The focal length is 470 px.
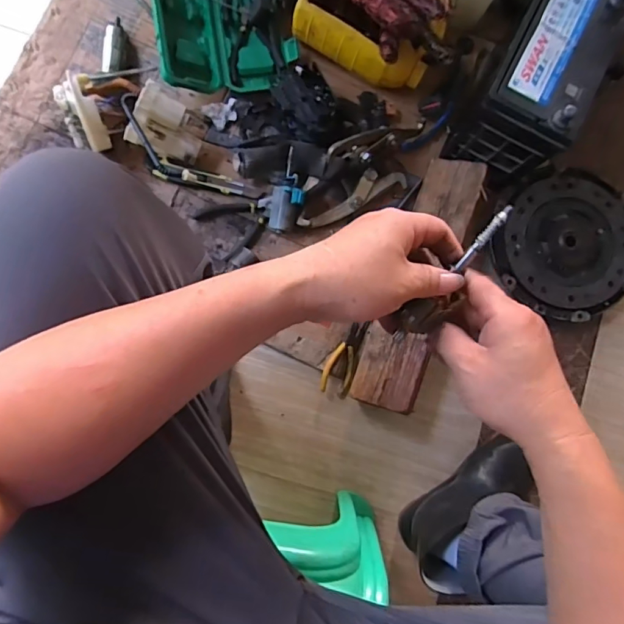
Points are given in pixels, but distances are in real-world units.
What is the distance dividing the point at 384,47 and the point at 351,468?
0.637 metres

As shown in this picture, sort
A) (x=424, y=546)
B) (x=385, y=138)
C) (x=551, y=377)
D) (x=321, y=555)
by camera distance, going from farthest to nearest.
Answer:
1. (x=385, y=138)
2. (x=424, y=546)
3. (x=321, y=555)
4. (x=551, y=377)

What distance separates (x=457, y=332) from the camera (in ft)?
1.132

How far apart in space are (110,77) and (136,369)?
0.614 meters

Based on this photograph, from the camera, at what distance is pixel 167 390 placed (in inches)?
11.21

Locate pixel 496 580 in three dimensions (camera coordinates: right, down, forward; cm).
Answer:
(21.0, 30.5, 54.8)

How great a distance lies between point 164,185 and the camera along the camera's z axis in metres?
0.749

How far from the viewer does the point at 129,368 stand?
26.6 centimetres

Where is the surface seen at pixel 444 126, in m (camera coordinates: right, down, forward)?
(0.223, -0.313, 0.783)

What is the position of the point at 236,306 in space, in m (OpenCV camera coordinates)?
(-0.045, -0.003, 0.280)

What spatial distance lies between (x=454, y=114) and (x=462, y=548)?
0.650m

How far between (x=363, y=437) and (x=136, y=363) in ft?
1.746

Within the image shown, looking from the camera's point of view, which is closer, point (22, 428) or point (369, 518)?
point (22, 428)

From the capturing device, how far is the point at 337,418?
74.4cm

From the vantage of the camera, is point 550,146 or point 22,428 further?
point 550,146

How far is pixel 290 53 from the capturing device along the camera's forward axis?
75.6 centimetres

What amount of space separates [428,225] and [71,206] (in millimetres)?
247

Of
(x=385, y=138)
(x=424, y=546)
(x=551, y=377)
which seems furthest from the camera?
(x=385, y=138)

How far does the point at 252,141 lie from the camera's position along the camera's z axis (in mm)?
743

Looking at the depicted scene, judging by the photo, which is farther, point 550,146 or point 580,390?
point 580,390

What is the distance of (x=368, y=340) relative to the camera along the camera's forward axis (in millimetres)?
718

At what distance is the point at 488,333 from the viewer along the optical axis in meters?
0.328

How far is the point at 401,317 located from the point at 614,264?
587mm
